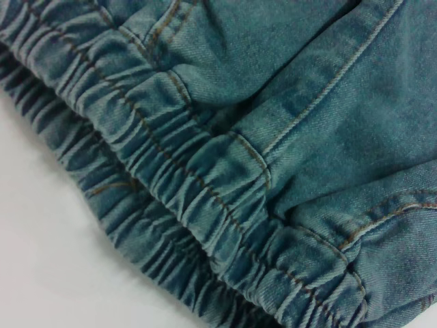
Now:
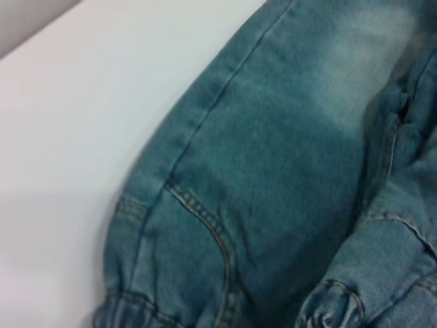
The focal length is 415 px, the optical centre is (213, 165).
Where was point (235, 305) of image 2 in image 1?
[189, 17]
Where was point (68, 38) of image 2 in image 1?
out of view
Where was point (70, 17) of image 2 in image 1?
out of view
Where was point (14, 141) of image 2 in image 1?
out of view
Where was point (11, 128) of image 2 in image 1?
out of view
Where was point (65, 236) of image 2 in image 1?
out of view
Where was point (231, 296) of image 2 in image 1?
[185, 5]
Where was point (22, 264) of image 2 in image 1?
out of view
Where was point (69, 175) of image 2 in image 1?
out of view
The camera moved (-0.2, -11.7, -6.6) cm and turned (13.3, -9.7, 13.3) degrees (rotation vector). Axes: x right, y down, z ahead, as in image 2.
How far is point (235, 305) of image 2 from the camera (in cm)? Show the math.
Same point in image 1: (189, 17)
Lens distortion: small
Corrected for the turn = (189, 17) rotated by (-13.3, 9.7, -13.3) degrees = (238, 119)
Shift in y = 119 − 305 = -186 px
Pixels from centre = 119 − 165 = -46 px
Depth = (focal length × move down − pixels from centre × move ahead) / shift = (415 × (-11.7) − (-46) × (-6.6)) / (-186) = (-4855.5 − 303.6) / (-186) = -5159.1 / (-186) = 27.7 cm
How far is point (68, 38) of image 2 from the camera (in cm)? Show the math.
Same point in image 1: out of view, so can't triangulate
Depth by eye ≈ 34.7 cm
